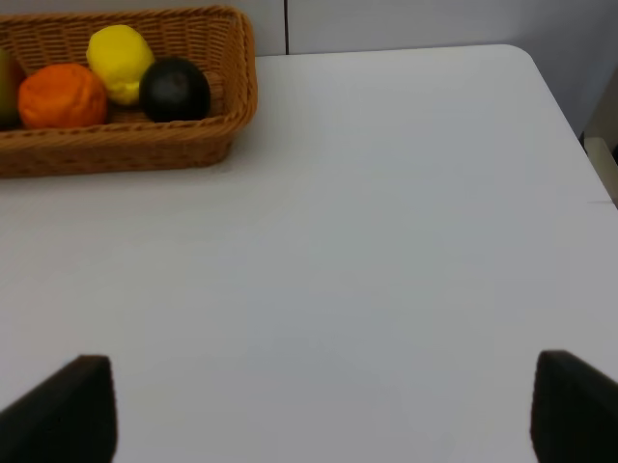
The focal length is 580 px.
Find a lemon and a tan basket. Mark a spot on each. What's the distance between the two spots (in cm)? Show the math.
Lemon: at (119, 61), depth ≈ 52.9 cm
Tan basket: at (125, 152), depth ≈ 49.7 cm
Difference across the image ≈ 8.8 cm
Depth difference = 52.9 - 49.7 = 3.2 cm
Total distance = sqrt(difference across the image^2 + depth difference^2) = sqrt(8.8^2 + 3.2^2) = 9.4 cm
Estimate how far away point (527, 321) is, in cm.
42.1
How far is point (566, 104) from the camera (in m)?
0.745
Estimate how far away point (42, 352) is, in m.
0.407
